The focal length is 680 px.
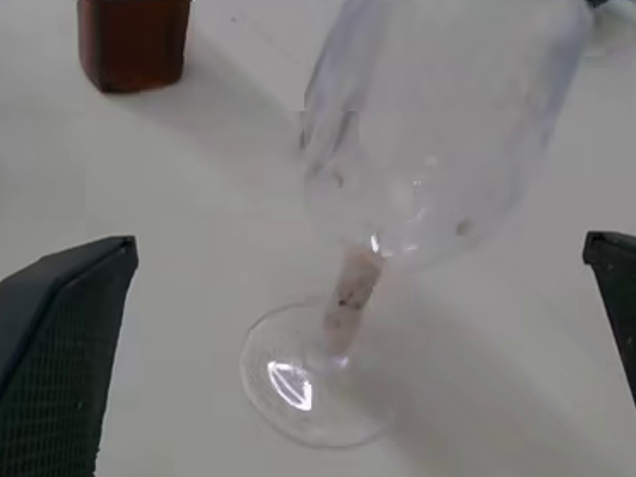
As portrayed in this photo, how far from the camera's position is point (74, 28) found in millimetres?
410

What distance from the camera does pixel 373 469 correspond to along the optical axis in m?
0.259

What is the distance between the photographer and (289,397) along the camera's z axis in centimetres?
27.1

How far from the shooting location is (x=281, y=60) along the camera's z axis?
0.436 m

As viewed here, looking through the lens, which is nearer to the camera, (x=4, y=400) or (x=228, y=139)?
(x=4, y=400)

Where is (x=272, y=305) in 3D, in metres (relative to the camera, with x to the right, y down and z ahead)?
(-0.020, 0.029, 0.299)

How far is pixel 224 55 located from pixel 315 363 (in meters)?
0.230

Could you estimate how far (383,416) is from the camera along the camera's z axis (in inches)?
10.84

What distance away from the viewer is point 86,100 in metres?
0.366

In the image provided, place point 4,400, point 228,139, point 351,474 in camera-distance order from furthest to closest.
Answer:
point 228,139, point 351,474, point 4,400

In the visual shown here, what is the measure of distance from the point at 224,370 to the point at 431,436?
0.086 metres

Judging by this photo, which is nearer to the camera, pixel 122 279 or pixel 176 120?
pixel 122 279

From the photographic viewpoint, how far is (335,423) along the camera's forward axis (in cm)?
26.8

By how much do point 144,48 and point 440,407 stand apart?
24.2 cm

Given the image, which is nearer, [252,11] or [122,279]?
[122,279]

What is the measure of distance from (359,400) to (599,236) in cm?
18.8

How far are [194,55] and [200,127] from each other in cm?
7.2

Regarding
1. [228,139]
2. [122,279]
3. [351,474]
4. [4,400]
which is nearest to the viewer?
[4,400]

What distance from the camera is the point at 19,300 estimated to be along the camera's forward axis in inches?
2.89

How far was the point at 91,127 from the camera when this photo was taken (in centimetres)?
35.3

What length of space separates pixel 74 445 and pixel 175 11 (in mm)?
324

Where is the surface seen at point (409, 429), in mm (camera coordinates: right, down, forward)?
(36, 76, 274)

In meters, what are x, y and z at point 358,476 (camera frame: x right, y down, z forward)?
(0.015, 0.088, 0.256)
